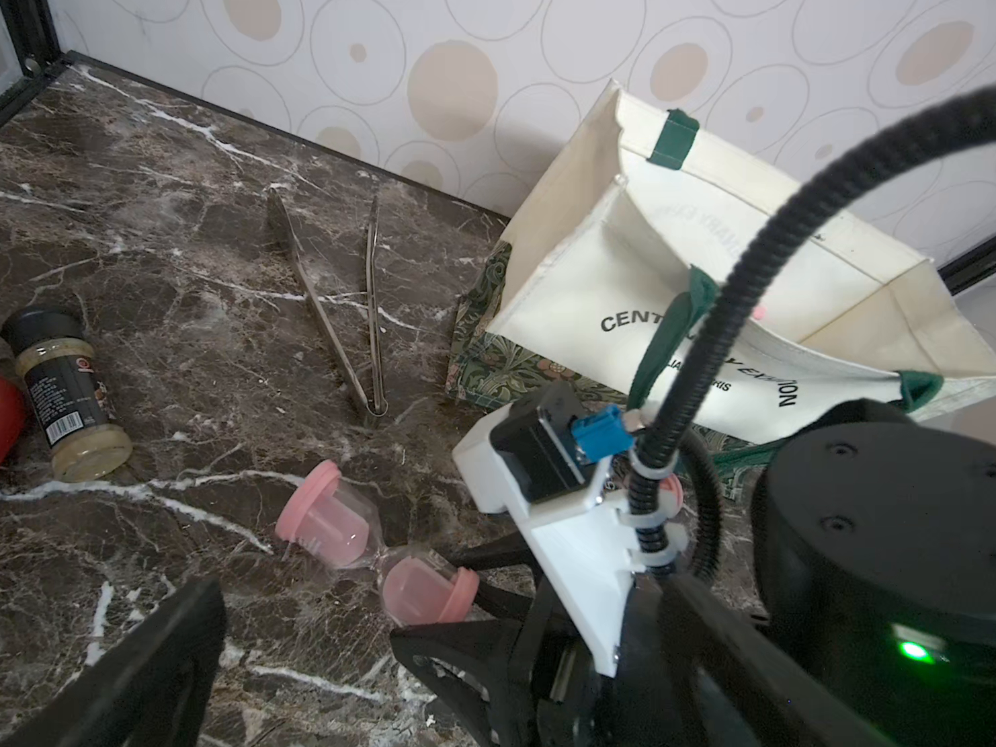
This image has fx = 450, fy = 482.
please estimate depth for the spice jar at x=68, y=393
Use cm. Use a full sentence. The range from the camera to the spice jar at x=68, y=393 is 27.2 centimetres.
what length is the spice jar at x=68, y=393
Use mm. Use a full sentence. In real life, the spice jar at x=68, y=393 is about 113 millimetres long.
